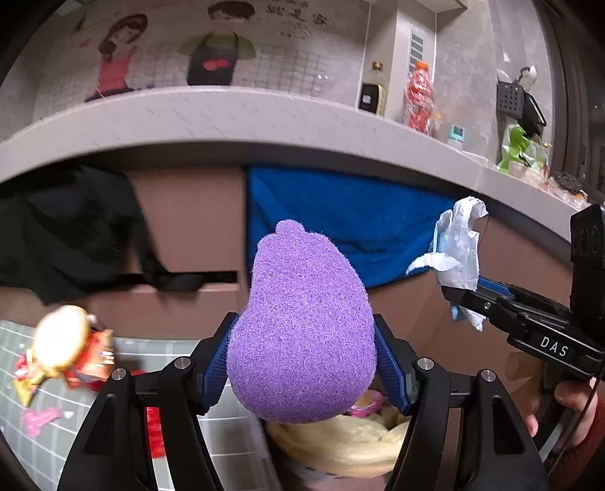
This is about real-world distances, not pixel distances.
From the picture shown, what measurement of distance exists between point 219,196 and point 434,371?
24.3 centimetres

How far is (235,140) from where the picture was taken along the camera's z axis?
193 millimetres

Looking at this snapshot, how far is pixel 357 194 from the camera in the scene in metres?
0.28

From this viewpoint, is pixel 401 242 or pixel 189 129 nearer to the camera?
pixel 189 129

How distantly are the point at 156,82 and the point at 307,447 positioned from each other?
978mm

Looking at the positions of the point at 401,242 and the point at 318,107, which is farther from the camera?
the point at 401,242

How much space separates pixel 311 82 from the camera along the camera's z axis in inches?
26.03

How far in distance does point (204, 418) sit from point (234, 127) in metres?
0.32

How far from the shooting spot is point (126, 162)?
0.583 ft

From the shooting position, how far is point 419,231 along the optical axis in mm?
347

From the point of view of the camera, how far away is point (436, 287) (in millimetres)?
455

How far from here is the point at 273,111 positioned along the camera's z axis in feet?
0.62

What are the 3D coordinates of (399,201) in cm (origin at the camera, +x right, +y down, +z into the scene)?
(13.6, -7.6, 30.4)

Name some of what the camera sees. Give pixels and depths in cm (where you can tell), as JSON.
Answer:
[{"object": "purple sponge", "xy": [303, 325]}, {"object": "royal-blue towel", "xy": [340, 227], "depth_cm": 29.2}]

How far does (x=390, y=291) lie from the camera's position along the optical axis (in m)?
0.41

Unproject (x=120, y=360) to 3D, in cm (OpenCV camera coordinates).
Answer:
(-27.1, 15.7, 23.6)

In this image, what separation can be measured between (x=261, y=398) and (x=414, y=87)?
2.366ft

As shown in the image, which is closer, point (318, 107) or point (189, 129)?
point (189, 129)
